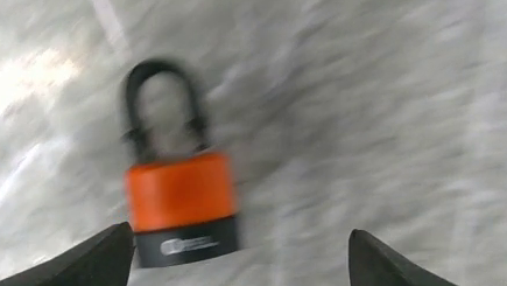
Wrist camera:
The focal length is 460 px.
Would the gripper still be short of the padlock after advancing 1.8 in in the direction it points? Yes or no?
no
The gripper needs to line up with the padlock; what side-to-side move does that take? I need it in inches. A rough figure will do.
left: 1 in
